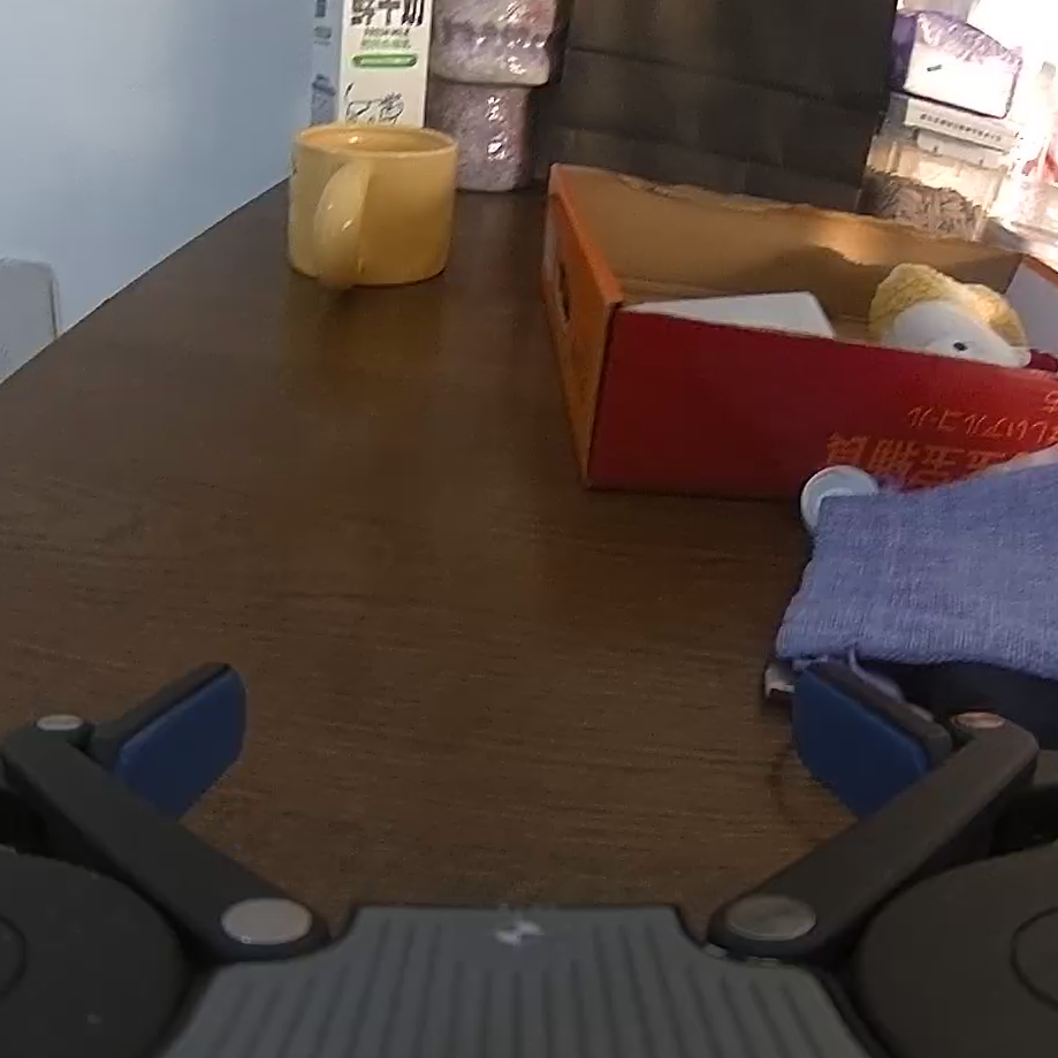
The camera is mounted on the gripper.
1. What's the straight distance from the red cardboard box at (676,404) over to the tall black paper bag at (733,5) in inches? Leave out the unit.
18.2
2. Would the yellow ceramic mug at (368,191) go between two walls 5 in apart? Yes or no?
Yes
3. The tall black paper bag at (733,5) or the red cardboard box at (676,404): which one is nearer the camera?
red cardboard box
